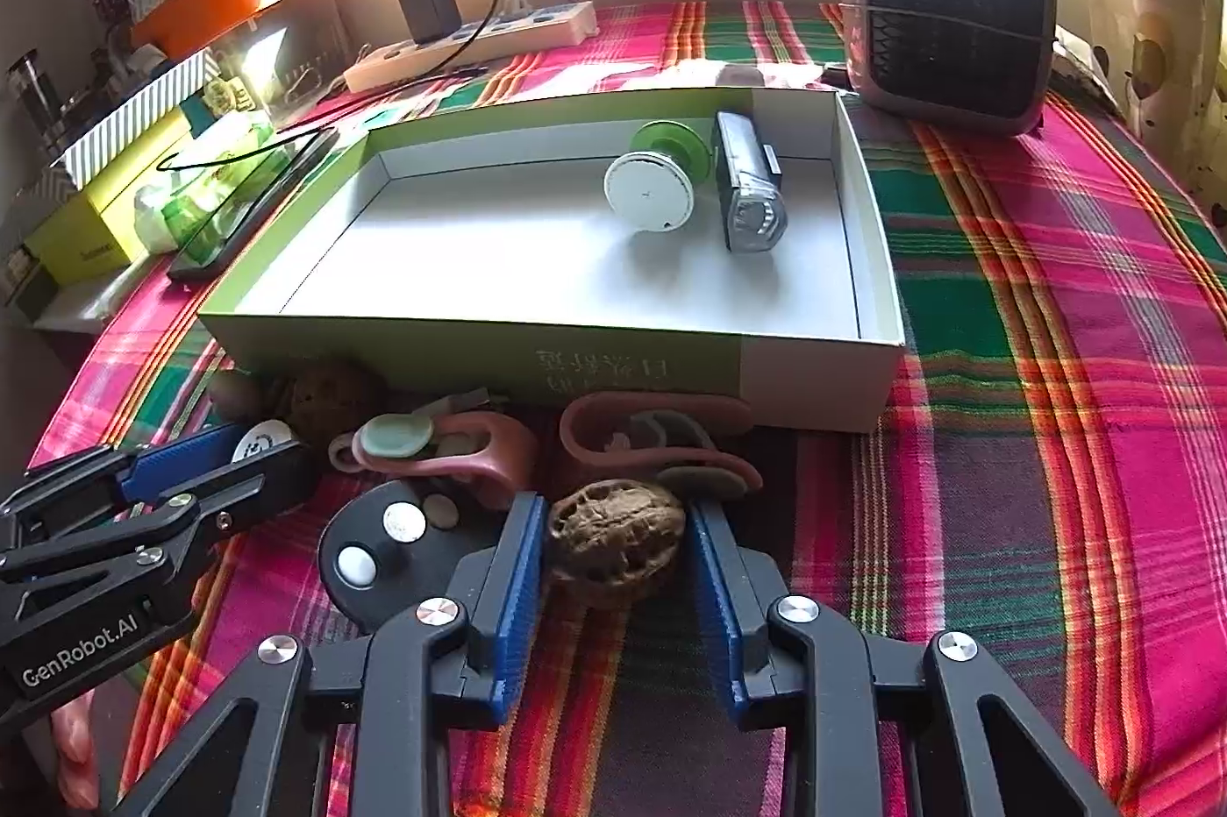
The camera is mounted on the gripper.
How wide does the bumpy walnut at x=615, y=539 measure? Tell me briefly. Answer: 27 mm wide.
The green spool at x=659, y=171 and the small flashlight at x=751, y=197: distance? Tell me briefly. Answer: ~33 mm
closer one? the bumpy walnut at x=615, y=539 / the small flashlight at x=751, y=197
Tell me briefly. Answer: That would be the bumpy walnut.
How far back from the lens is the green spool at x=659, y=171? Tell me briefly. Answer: Maybe 175 mm.
